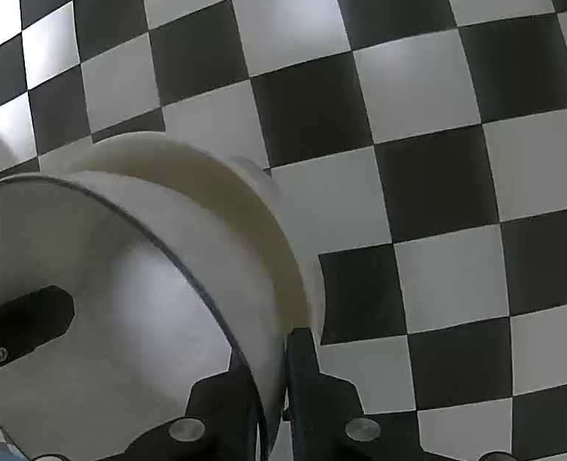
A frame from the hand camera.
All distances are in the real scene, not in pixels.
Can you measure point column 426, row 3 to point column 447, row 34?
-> 1.5 centimetres
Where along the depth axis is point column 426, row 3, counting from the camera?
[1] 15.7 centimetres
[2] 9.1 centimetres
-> 1
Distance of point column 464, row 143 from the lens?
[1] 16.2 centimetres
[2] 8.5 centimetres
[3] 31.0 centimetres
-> 1
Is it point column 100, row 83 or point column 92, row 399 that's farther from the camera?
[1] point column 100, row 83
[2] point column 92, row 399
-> 1
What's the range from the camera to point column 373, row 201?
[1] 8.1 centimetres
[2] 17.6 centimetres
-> 2
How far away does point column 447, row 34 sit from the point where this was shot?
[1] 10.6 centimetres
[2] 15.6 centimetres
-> 2
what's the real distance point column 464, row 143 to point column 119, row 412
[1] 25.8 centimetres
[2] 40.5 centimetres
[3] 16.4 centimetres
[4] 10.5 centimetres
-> 3
